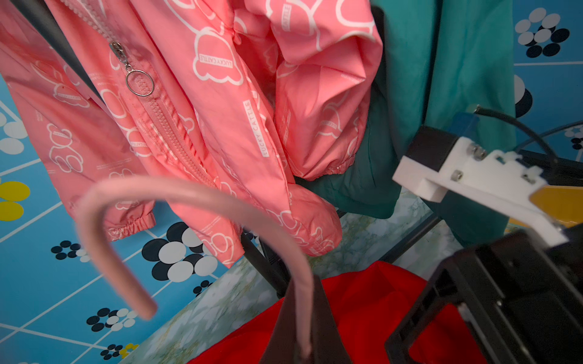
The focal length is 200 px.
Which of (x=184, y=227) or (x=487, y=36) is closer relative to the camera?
(x=487, y=36)

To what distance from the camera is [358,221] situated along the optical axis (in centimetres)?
49.8

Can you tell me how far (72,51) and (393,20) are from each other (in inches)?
10.13

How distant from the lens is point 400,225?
0.447 m

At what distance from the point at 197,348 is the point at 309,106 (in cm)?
52.2

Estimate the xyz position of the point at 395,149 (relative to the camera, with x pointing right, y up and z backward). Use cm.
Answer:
(8.4, 1.8, -18.1)

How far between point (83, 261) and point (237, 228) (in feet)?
1.233

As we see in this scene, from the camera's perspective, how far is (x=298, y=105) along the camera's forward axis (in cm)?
14.5

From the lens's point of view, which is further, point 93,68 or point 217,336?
point 217,336

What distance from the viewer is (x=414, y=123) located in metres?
0.154

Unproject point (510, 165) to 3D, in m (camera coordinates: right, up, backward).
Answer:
(0.116, 0.003, -0.112)

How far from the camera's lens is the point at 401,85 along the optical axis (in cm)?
13.9

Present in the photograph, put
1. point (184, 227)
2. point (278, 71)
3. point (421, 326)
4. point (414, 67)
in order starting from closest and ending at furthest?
point (421, 326) → point (414, 67) → point (278, 71) → point (184, 227)

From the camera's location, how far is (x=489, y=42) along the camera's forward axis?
12.5 centimetres

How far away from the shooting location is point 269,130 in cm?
16.3

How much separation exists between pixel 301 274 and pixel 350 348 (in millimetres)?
184

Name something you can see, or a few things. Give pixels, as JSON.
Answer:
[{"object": "pink hanger", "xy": [176, 192]}]

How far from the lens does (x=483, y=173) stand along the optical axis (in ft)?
0.393
